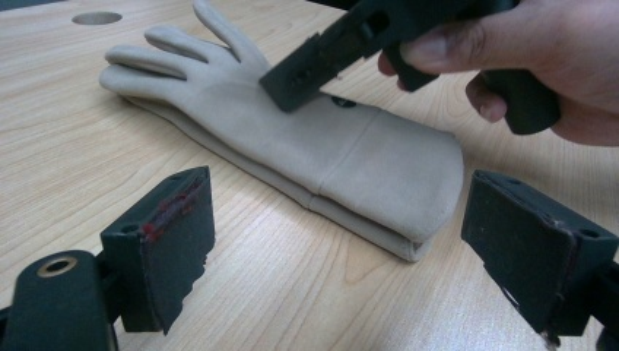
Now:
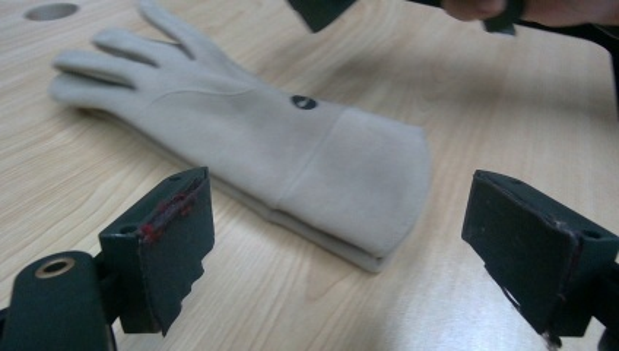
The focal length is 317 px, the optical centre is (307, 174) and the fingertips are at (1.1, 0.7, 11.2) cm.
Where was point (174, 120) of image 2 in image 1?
[219, 110]
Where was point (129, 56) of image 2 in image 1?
[180, 52]
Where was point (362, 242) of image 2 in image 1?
[401, 226]
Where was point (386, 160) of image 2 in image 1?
[421, 155]
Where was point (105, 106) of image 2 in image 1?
[155, 92]
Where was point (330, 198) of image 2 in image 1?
[369, 185]
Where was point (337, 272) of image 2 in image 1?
[374, 260]
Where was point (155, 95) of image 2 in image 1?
[204, 86]
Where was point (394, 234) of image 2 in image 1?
[433, 220]
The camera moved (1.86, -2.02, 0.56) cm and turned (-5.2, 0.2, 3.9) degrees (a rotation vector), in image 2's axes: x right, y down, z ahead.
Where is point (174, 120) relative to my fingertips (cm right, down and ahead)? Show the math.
Match in image 1: (219, 110)
Lens distortion: small
Corrected for the turn = (219, 110) rotated by (5.2, -0.2, -3.9) degrees = (211, 86)
Disparity in x = 211 - 174 = 37 px
Pixels from centre = 211 - 307 = -96 px
Depth = (focal length × move right - pixels from centre × move ahead) / disparity = (317 × 1.86 - (-96) × 0.56) / 37 = (589.62 - (-53.76)) / 37 = 643.38 / 37 = 17.4 cm
Right of the camera = (x - centre x) × depth / focal length = (174 - 307) × 17.4 / 317 = -7.3 cm
Down from the camera = (y - centre y) × depth / focal length = (120 - 174) × 17.4 / 317 = -3.0 cm
Offset = (right, down, depth) - fingertips = (-7.3, -3.0, 17.4) - (1.1, 0.7, 11.2) = (-8.4, -3.7, 6.2) cm
If I closed now, would that point be between the fingertips? no
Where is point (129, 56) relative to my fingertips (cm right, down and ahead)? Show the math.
Match in image 1: (180, 52)
Lens distortion: small
Corrected for the turn = (180, 52) rotated by (5.2, -0.2, -3.9) degrees = (164, 27)
Disparity in x = 164 - 129 = 35 px
Pixels from centre = 164 - 307 = -143 px
Depth = (focal length × move right - pixels from centre × move ahead) / disparity = (317 × 1.86 - (-143) × 0.56) / 35 = (589.62 - (-80.08)) / 35 = 669.7 / 35 = 19.1 cm
Right of the camera ≈ -10.9 cm
Down from the camera ≈ -7.2 cm
Offset = (right, down, depth) - fingertips = (-10.9, -7.2, 19.1) - (1.1, 0.7, 11.2) = (-12.0, -7.9, 7.9) cm
If I closed now, would that point be between the fingertips? no
